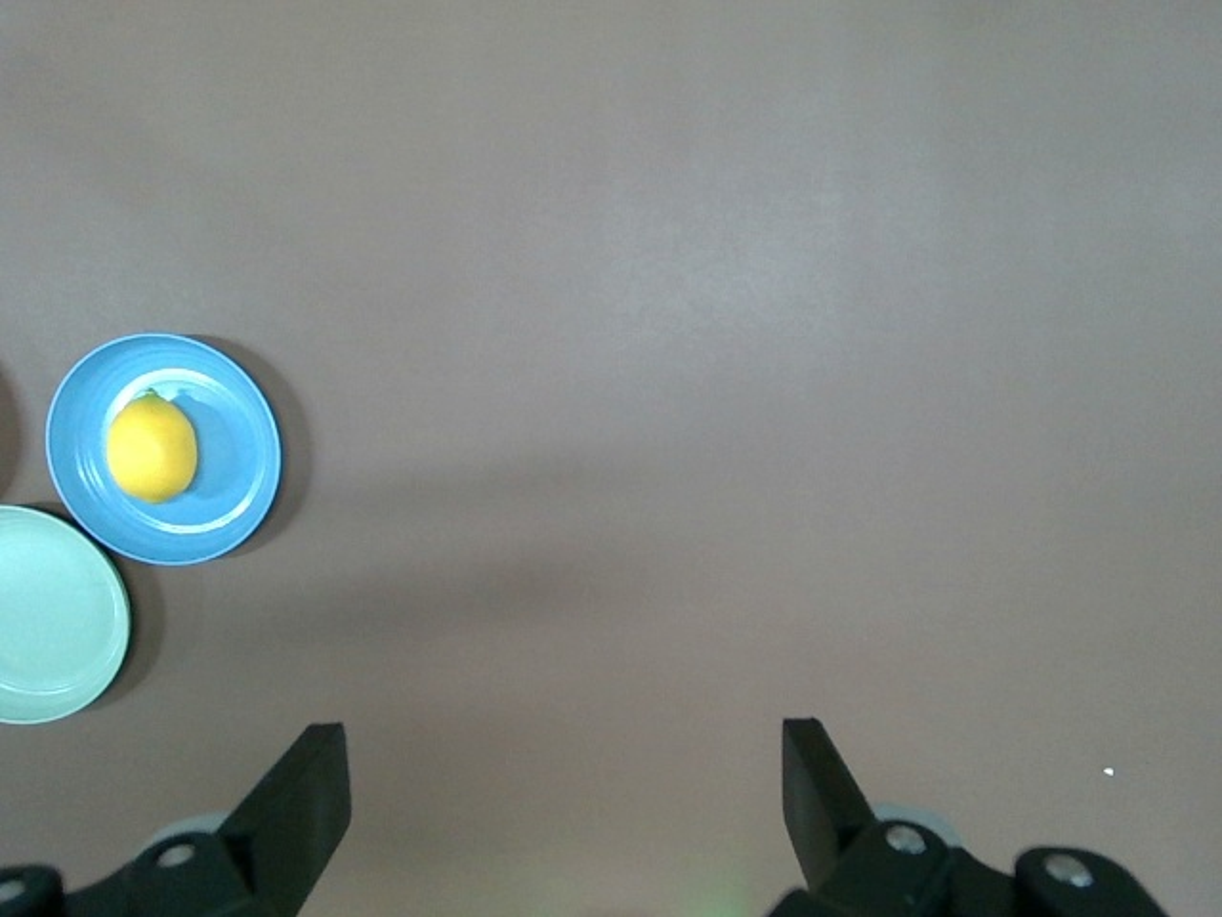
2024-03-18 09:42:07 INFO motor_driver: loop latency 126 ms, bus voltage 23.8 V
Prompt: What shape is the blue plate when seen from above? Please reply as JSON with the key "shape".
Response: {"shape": "round"}

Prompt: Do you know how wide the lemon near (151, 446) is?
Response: 8 cm

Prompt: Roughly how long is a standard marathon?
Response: About 42.2 kilometres

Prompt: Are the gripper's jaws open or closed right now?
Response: Wide open

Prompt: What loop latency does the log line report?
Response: 126 ms

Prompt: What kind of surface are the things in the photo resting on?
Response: They are resting on a plain, smooth greyish-brown surface.

